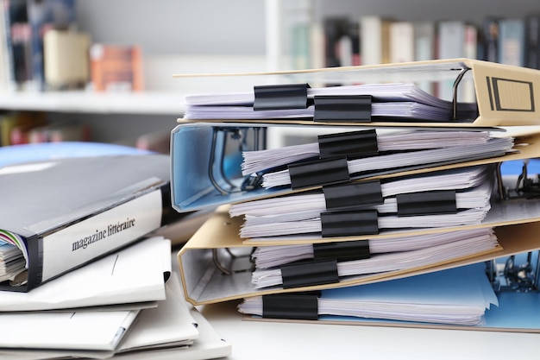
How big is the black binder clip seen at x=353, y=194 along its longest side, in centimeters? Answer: about 4.5 centimeters
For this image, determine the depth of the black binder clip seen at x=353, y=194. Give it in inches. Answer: about 31.1 inches
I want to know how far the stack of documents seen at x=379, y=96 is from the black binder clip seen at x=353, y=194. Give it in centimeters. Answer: about 8.0 centimeters
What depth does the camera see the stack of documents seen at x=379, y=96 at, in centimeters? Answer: about 77.5 centimeters
